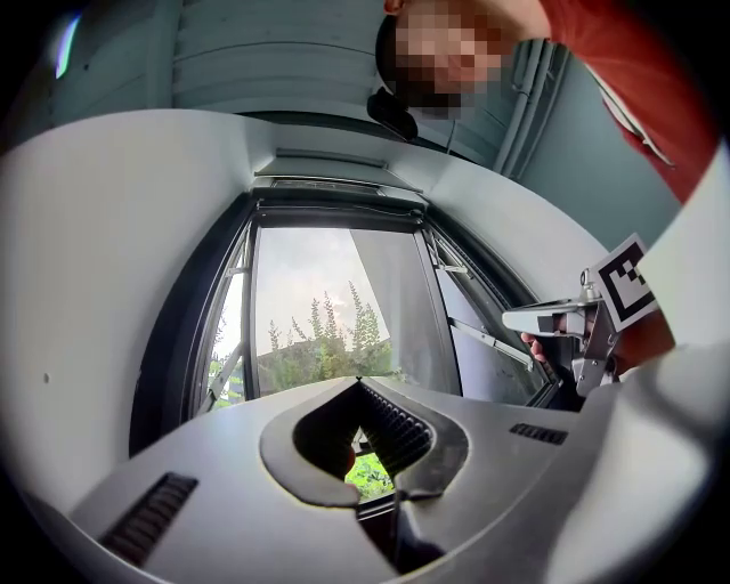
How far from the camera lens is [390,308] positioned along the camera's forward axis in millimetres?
621

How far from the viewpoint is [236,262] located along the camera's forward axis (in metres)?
0.41

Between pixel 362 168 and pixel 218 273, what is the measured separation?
1.06m

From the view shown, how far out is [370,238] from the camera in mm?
697

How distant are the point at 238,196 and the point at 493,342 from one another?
2.895 ft

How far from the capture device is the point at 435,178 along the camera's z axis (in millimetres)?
691

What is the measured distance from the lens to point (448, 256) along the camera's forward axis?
613 mm

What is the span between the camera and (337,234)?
650mm

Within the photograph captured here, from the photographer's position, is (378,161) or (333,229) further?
(378,161)

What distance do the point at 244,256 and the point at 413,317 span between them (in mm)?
614

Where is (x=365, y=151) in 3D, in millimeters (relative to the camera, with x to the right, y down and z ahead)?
(12, -992, 1033)

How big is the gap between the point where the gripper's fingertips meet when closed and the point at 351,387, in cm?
2.0

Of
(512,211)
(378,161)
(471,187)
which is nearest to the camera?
(512,211)

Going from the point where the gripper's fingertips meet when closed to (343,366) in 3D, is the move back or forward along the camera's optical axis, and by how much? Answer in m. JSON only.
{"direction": "forward", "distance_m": 0.393}

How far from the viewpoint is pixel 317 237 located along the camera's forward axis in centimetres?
61.8

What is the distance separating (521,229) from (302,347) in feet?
2.37

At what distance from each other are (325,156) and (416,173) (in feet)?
2.01

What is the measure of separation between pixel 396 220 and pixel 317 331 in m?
0.53

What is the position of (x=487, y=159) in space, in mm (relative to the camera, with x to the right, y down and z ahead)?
(1273, -1361, 1301)

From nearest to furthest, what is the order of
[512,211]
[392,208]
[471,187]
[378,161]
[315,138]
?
[512,211] → [471,187] → [392,208] → [315,138] → [378,161]

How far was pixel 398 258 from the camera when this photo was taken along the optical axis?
71.7 centimetres

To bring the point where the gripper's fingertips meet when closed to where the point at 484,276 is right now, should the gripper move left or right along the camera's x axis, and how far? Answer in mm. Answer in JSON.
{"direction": "right", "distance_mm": 349}

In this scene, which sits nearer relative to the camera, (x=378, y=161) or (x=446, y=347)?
(x=446, y=347)

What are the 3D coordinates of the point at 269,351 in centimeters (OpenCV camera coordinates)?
(-26.9, 17.5, 44.6)

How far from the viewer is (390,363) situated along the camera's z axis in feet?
1.81

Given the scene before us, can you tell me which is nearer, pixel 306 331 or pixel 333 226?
pixel 306 331

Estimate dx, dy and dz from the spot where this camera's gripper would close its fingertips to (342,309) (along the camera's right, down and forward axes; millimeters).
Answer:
(-77, 8, 448)
